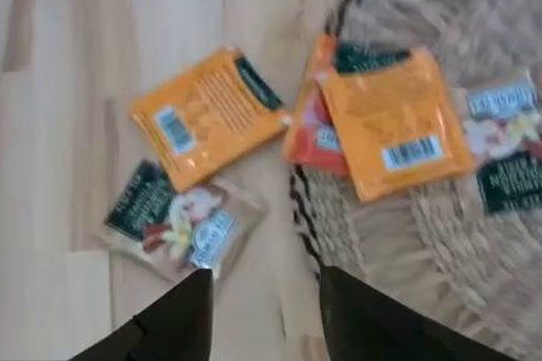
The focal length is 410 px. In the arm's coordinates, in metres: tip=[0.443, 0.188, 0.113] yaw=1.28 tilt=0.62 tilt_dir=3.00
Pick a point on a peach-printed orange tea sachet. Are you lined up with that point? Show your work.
Peach-printed orange tea sachet: at (211, 114)
Spot straight below the gripper: (275, 307)
Gap right in the image: about -0.032 m
Gap up in the image: about 0.105 m
Image right, in the arm's axes = (cos(yaw), sin(yaw)) = (cos(1.28), sin(1.28)) = (0.287, 0.958)
Image up, in the arm's axes = (-sin(yaw), cos(yaw)) = (-0.958, 0.287)
Move = gap right * image right + gap up * image up = -0.032 * (0.287, 0.958) + 0.105 * (-0.958, 0.287) = (-0.110, -0.001) m
New position = tip + move = (0.443, 0.188) + (-0.110, -0.001) = (0.333, 0.187) m
Distance to move = sqrt((-0.110)^2 + (-0.001)^2) = 0.110 m
Lined up (within 0.02 m)? 0.110 >= 0.02, so no
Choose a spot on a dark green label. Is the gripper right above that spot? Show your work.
Dark green label: at (522, 181)
Spot straight below the gripper: (275, 307)
Gap right in the image: about 0.130 m
Gap up in the image: about 0.061 m
Image right, in the arm's axes = (cos(yaw), sin(yaw)) = (cos(1.28), sin(1.28)) = (0.287, 0.958)
Image up, in the arm's axes = (-sin(yaw), cos(yaw)) = (-0.958, 0.287)
Move = gap right * image right + gap up * image up = 0.130 * (0.287, 0.958) + 0.061 * (-0.958, 0.287) = (-0.021, 0.142) m
New position = tip + move = (0.443, 0.188) + (-0.021, 0.142) = (0.422, 0.330) m
Distance to move = sqrt((-0.021)^2 + 0.142^2) = 0.144 m
Lined up (within 0.02 m)? 0.144 >= 0.02, so no
